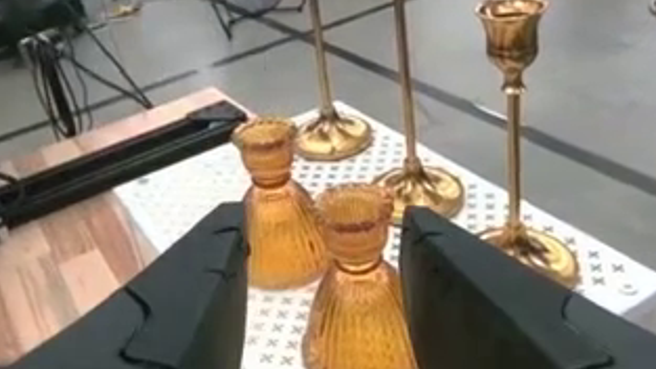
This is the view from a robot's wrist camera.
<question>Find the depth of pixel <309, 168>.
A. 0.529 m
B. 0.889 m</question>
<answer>A.</answer>
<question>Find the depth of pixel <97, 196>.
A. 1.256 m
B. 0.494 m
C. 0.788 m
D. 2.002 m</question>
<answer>C.</answer>
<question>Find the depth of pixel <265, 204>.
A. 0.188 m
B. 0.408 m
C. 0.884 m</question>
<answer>B.</answer>
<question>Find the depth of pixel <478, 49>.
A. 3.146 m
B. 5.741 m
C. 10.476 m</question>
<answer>A.</answer>
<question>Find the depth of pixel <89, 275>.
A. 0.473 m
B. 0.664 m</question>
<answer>B.</answer>
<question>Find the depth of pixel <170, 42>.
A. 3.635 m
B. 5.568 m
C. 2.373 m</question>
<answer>A.</answer>
